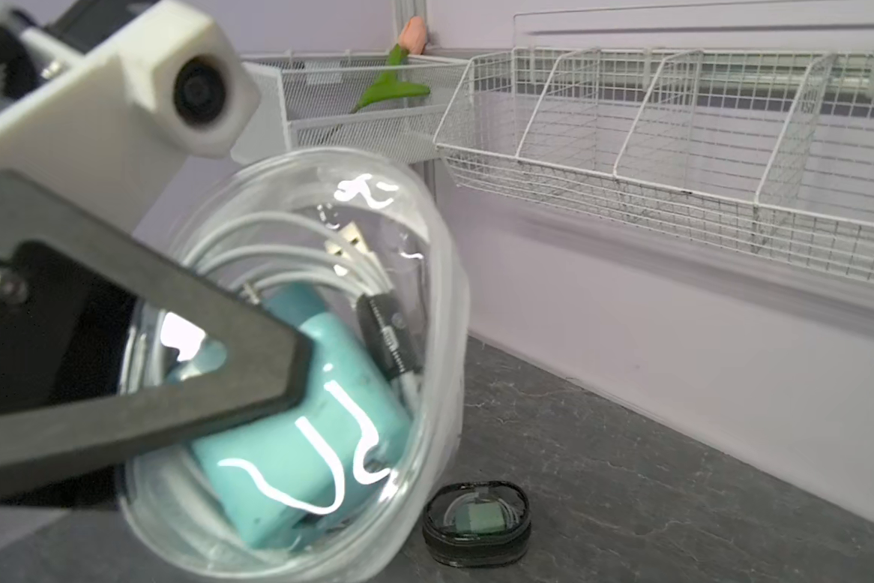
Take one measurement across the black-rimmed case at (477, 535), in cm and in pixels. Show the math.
Real size ≈ 8.3 cm
Edges: (474, 483), (479, 567)
Apparent size = sqrt((479 - 474)^2 + (567 - 483)^2) = 84 px
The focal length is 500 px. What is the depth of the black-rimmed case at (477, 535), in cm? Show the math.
Depth = focal length * real size / apparent size = 500 * 8.3 / 84 = 49.4 cm
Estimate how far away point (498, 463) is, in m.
0.59
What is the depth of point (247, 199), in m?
0.13
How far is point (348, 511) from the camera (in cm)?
10.5
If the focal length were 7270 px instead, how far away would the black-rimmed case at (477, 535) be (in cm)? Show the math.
Depth = focal length * real size / apparent size = 7270 * 8.3 / 84 = 718.3 cm
